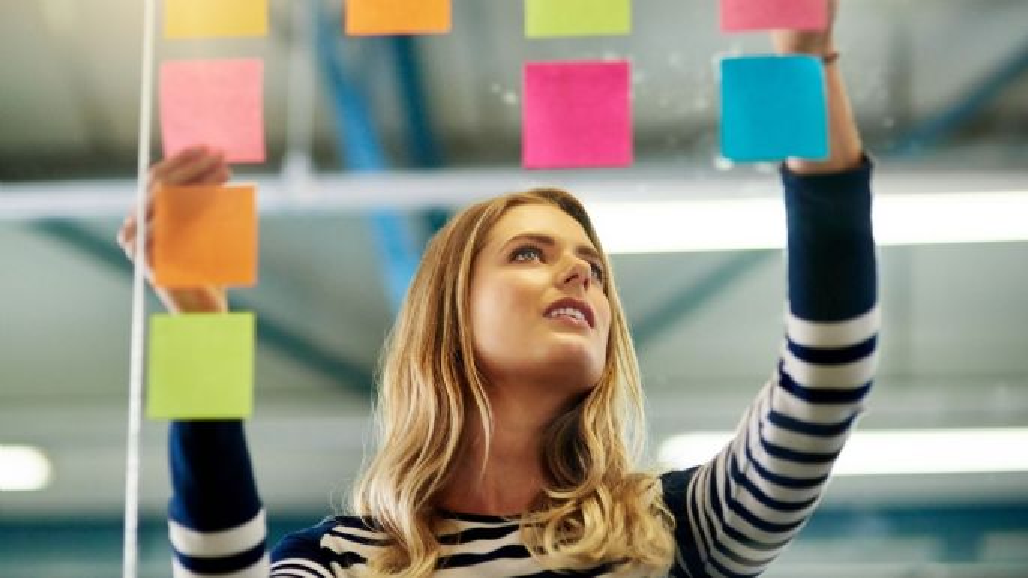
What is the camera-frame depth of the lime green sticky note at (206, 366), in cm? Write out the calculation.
Edges: (146, 366), (254, 366)
Real size across the line of sight ≈ 7.6 cm
Apparent size = 254 - 146 = 108 px
Focal length ≈ 2400 px
Distance from the camera = focal length · real size / apparent size = 2400 · 7.6 / 108 = 168.9 cm
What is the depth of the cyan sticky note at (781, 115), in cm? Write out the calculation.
Edges: (720, 108), (827, 108)
Real size across the line of sight ≈ 7.6 cm
Apparent size = 827 - 720 = 107 px
Distance from the camera = focal length · real size / apparent size = 2400 · 7.6 / 107 = 170.5 cm
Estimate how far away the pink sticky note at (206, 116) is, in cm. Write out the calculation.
Edges: (159, 110), (263, 110)
Real size across the line of sight ≈ 7.6 cm
Apparent size = 263 - 159 = 104 px
Distance from the camera = focal length · real size / apparent size = 2400 · 7.6 / 104 = 175.4 cm
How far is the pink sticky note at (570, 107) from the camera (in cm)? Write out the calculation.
Edges: (522, 113), (632, 113)
Real size across the line of sight ≈ 7.9 cm
Apparent size = 632 - 522 = 110 px
Distance from the camera = focal length · real size / apparent size = 2400 · 7.9 / 110 = 172.4 cm
